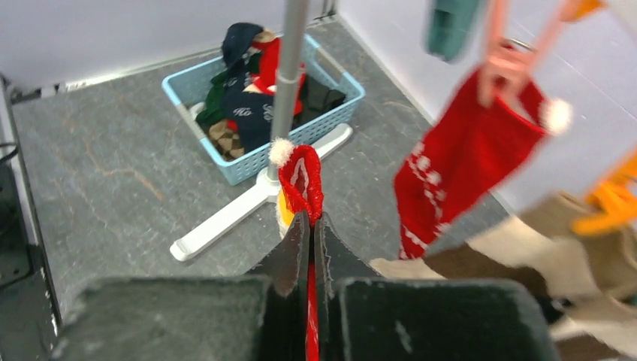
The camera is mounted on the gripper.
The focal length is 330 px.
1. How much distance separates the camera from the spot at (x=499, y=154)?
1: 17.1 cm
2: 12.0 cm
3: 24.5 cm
1
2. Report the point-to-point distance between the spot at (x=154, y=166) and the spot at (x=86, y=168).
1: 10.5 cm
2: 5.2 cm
1
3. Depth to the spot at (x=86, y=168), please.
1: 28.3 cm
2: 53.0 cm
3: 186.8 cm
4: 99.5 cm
2
